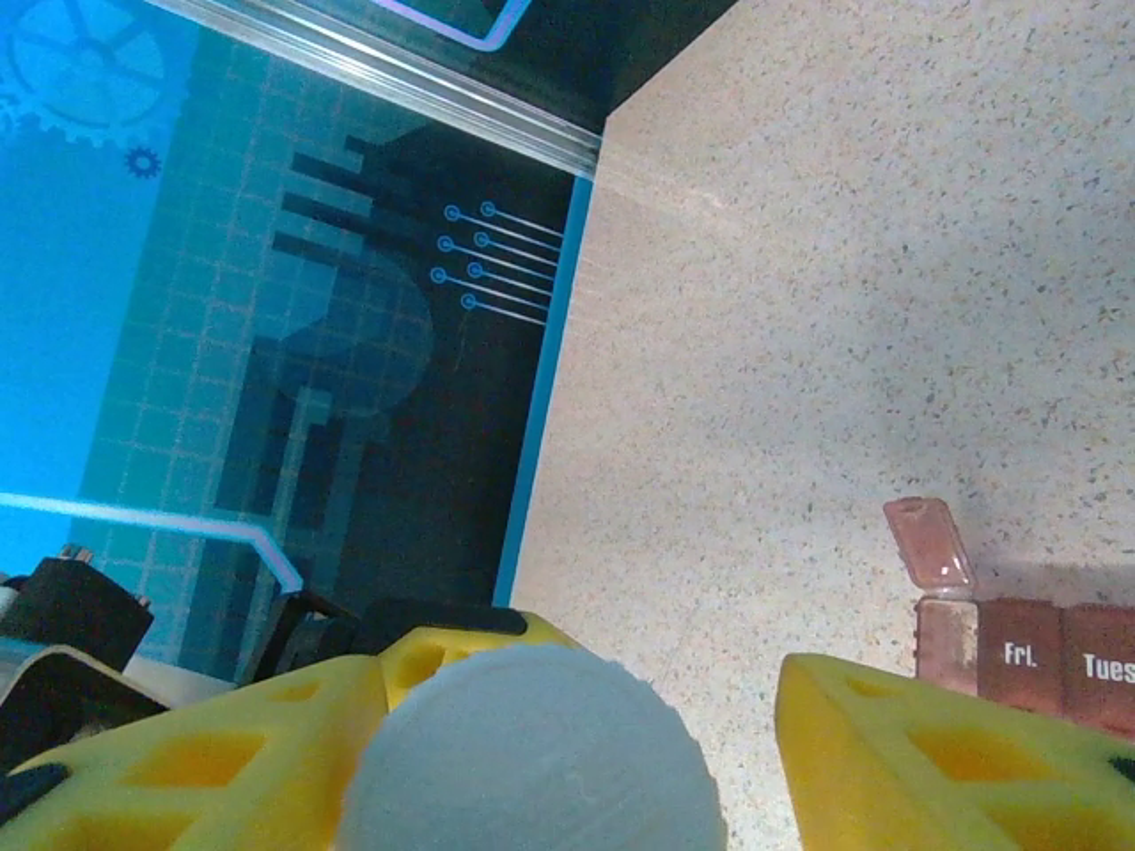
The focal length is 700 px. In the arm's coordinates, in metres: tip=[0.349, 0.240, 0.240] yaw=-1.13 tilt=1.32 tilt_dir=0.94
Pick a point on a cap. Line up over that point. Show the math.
Cap: pixel (532, 752)
Spot straight below the gripper: (580, 690)
Offset right in the image: about 0.008 m, ignoring height (the point only appears left of the landing spot because of the viewpoint)
Offset up in the image: about -0.009 m
Image right, in the arm's axes = (cos(yaw), sin(yaw)) = (cos(-1.13), sin(-1.13)) = (0.427, -0.904)
Image up, in the arm's axes = (-sin(yaw), cos(yaw)) = (0.904, 0.427)
Move = offset right * image right + offset up * image up = 0.008 * (0.427, -0.904) + (-0.009) * (0.904, 0.427) = (-0.005, -0.011) m
Goal = tip + move = (0.349, 0.240) + (-0.005, -0.011) = (0.344, 0.229) m
Length of the move = sqrt((-0.005)^2 + (-0.011)^2) = 0.012 m
Lined up before the move (within 0.02 m)? 0.012 < 0.02, so yes
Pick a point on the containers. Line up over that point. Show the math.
Containers: pixel (1047, 656)
Spot straight below the gripper: (580, 690)
Offset right in the image: about -0.048 m, ignoring height (the point only appears right of the landing spot because of the viewpoint)
Offset up in the image: about 0.038 m
Image right, in the arm's axes = (cos(yaw), sin(yaw)) = (cos(-1.13), sin(-1.13)) = (0.427, -0.904)
Image up, in the arm's axes = (-sin(yaw), cos(yaw)) = (0.904, 0.427)
Move = offset right * image right + offset up * image up = -0.048 * (0.427, -0.904) + 0.038 * (0.904, 0.427) = (0.014, 0.060) m
Goal = tip + move = (0.349, 0.240) + (0.014, 0.060) = (0.363, 0.300) m
Length of the move = sqrt(0.014^2 + 0.060^2) = 0.062 m
Lined up before the move (within 0.02 m)? 0.062 >= 0.02, so no
